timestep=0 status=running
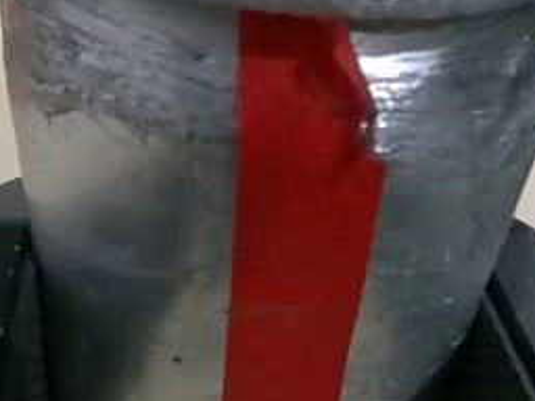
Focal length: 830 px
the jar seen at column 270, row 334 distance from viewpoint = 6 centimeters.
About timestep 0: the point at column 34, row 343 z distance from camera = 7 centimeters.
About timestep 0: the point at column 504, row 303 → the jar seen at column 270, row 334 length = 2 centimeters.
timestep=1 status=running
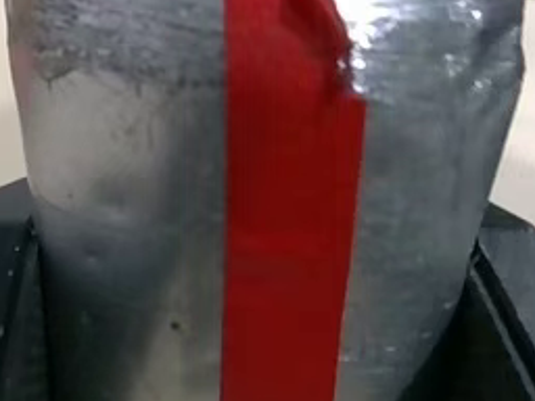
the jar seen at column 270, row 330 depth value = 7 centimeters.
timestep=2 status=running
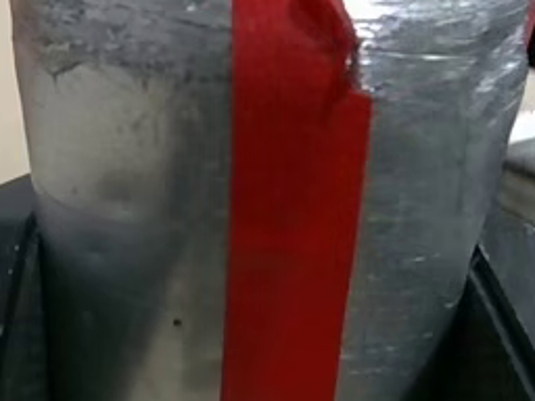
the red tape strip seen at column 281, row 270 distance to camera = 6 centimeters.
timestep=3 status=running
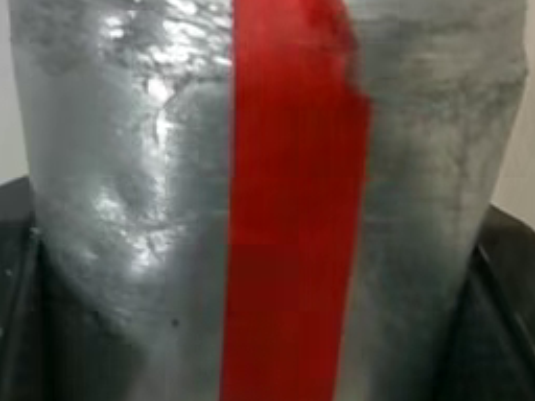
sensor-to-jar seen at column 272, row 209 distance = 6 centimeters.
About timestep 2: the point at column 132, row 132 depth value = 6 centimeters.
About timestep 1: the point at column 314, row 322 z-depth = 7 centimeters.
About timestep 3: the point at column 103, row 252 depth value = 7 centimeters.
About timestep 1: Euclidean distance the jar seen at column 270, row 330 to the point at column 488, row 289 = 2 centimeters.
